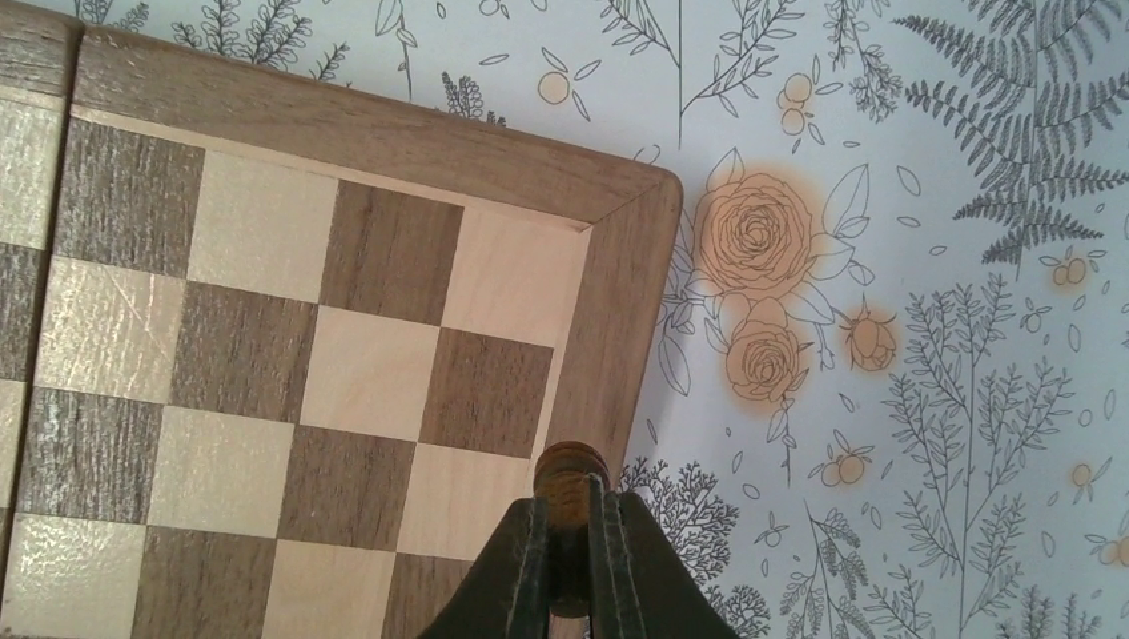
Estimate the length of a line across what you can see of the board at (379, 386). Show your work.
True size ~ 14.3 cm
Edge pixels: (42, 328), (628, 430)
Apparent size = sqrt((628 - 42)**2 + (430 - 328)**2) = 595 px
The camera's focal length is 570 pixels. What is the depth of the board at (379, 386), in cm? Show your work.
Distance from the camera = focal length * true size / apparent size = 570 * 14.3 / 595 = 13.7 cm
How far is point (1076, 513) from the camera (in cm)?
21.7
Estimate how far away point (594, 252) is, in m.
0.149
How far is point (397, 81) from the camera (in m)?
0.159
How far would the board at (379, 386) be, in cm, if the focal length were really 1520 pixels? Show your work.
Distance from the camera = focal length * true size / apparent size = 1520 * 14.3 / 595 = 36.5 cm
